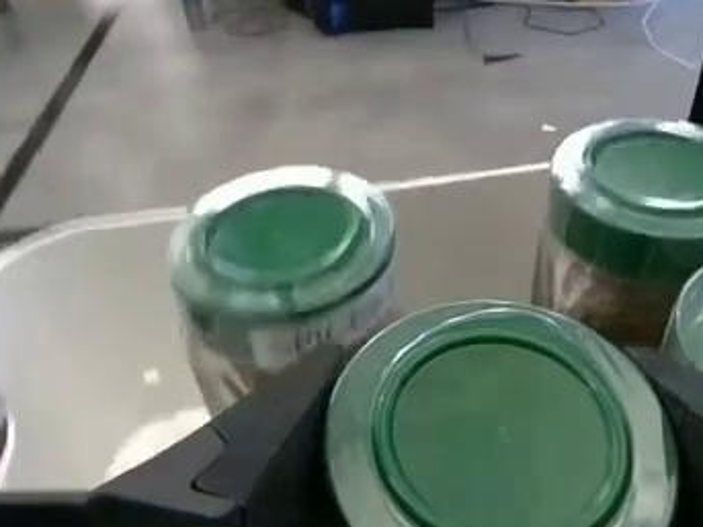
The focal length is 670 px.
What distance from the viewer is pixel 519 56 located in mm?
2313

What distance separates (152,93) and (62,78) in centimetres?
39.4

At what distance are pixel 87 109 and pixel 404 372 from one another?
7.903 ft

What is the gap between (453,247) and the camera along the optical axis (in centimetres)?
20.9

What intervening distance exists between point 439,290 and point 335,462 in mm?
137

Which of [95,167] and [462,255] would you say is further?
[95,167]

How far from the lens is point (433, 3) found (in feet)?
8.31

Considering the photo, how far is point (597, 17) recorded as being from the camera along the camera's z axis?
8.230ft

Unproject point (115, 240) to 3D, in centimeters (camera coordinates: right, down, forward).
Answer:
(-6.8, -0.7, 20.0)

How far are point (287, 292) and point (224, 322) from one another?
13 millimetres

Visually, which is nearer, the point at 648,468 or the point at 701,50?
the point at 648,468

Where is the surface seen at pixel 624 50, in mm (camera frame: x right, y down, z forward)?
(977, -762, 2288)

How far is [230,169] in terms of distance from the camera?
6.294ft

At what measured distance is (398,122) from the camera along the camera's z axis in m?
2.05

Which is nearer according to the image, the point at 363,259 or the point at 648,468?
the point at 648,468

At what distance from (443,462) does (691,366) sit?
0.130 feet

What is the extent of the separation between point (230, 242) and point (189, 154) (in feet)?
6.39

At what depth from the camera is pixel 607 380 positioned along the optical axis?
82 millimetres

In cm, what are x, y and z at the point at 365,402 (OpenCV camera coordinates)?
(0.2, 1.8, 8.5)

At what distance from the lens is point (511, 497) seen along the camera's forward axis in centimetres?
7.5

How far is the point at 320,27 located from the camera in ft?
8.51

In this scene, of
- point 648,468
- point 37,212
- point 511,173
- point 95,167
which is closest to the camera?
point 648,468

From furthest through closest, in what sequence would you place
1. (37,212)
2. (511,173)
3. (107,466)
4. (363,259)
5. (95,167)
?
(95,167)
(37,212)
(107,466)
(511,173)
(363,259)
